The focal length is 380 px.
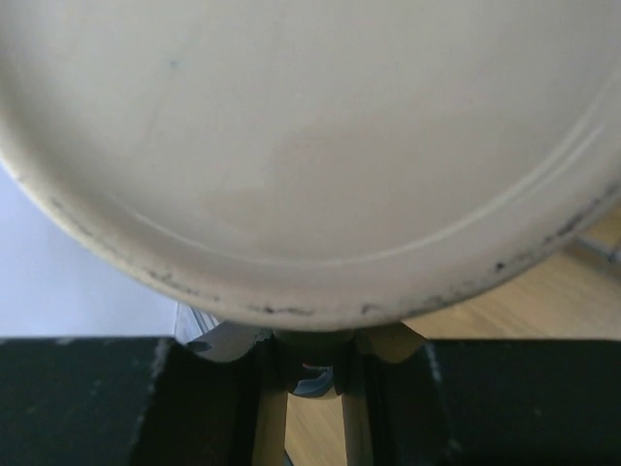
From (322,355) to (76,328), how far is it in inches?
30.34

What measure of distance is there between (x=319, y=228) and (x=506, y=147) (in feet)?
0.123

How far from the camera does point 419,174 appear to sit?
0.231ft

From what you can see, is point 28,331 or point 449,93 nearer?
point 449,93

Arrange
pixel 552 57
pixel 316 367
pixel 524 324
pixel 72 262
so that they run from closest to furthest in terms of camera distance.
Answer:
pixel 552 57
pixel 316 367
pixel 524 324
pixel 72 262

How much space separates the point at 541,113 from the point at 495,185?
0.050 ft

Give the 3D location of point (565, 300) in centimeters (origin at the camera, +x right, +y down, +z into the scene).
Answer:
(13.5, 3.5, 20.3)

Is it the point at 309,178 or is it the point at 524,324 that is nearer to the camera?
the point at 309,178

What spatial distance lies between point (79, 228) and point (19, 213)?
2.131 feet

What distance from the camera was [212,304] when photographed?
0.069 m

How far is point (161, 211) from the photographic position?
0.246 feet

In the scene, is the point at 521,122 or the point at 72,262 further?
the point at 72,262

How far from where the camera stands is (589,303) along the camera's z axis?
0.194 m

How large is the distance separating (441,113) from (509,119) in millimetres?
12

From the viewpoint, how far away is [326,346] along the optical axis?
0.290 ft

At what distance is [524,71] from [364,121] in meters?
0.030

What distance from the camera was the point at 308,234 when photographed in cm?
7.3

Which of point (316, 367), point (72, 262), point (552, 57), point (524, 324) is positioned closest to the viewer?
point (552, 57)

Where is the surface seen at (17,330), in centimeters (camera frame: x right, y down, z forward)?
(-51.1, 16.3, 64.6)

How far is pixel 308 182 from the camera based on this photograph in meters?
0.073

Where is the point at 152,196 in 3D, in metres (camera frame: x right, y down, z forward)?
(-0.032, -0.008, 0.075)

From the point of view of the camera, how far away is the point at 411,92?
0.070m

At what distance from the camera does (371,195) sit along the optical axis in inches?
2.81
